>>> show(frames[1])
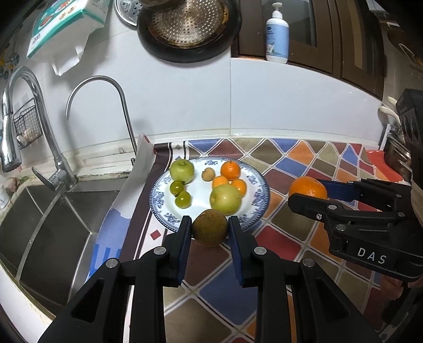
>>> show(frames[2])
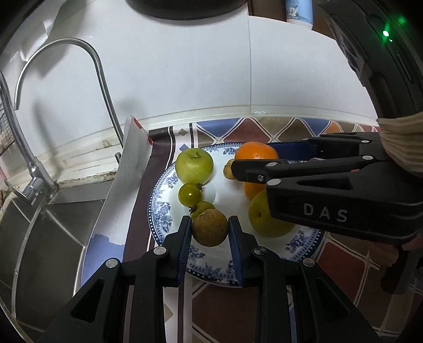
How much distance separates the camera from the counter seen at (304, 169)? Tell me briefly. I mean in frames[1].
Around 35.6 cm.

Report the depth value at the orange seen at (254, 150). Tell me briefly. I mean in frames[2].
13.6 cm or so.

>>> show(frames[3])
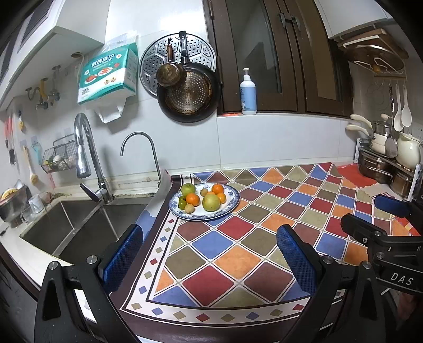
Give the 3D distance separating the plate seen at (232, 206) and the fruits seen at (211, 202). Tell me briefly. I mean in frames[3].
About 6.2 cm, straight-line.

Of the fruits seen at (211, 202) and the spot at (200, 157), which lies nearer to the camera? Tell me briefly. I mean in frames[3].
The fruits seen at (211, 202), by the look of it.

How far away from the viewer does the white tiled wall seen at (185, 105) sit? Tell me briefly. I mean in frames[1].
Maybe 36.3 cm.

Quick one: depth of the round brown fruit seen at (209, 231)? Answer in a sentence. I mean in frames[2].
The depth is 10.8 cm.

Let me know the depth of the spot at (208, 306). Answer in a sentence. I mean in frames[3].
The spot at (208, 306) sits about 20.2 cm away.

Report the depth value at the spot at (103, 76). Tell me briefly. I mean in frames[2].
14.3 cm from the camera.

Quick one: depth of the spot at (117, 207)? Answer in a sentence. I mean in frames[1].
I'd estimate 26.5 cm.

